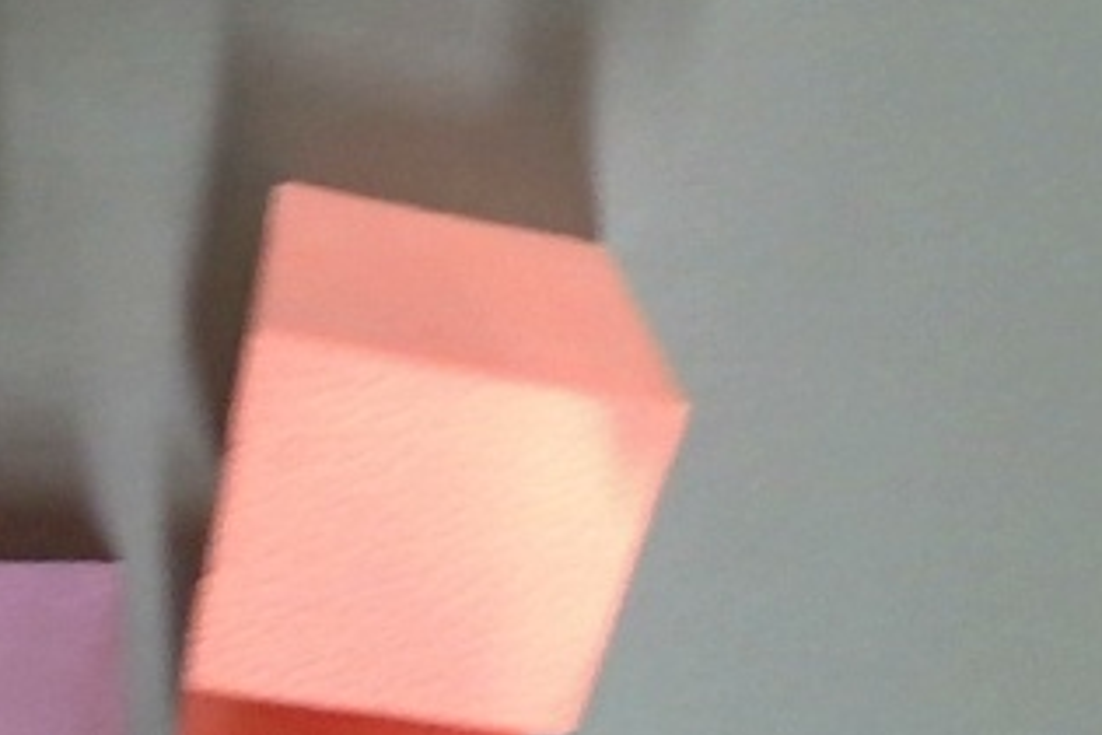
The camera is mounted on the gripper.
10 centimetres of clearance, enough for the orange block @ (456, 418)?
Yes.

